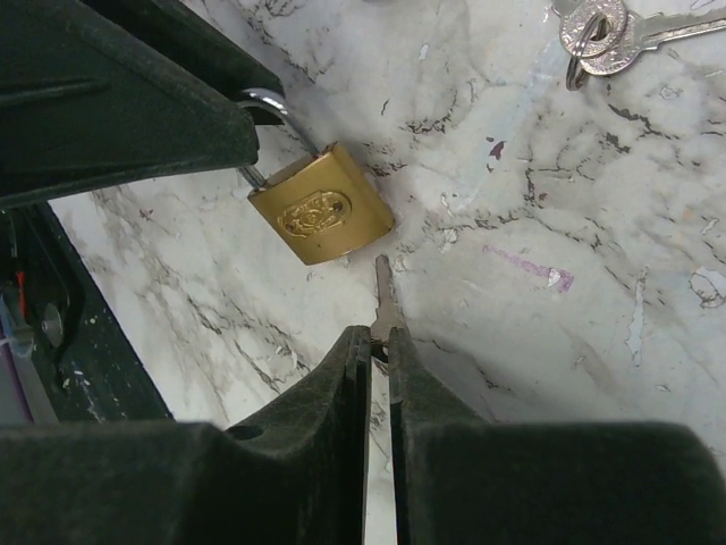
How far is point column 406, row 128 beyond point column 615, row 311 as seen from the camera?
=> 1.4 inches.
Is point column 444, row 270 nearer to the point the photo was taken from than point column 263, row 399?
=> Yes.
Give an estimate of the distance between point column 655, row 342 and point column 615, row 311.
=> 0.4 inches.
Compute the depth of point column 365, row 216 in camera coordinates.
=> 6.0 inches.
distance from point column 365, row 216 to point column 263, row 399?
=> 4.1 inches.
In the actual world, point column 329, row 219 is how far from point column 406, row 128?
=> 1.4 inches.
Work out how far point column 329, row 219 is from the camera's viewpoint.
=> 6.0 inches.
